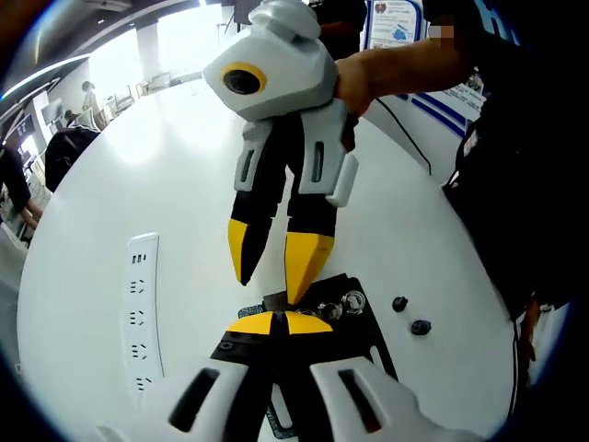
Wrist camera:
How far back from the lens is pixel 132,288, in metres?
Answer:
Roughly 0.18 m.
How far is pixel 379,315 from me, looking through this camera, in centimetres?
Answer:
Somewhere near 19 cm.
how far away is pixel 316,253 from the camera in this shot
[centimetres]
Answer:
I'd say 11 cm.
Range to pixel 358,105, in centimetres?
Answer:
Around 12 cm.
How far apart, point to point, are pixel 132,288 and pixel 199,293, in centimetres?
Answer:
My estimate is 10 cm.
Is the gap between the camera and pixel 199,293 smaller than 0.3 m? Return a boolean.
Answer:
True
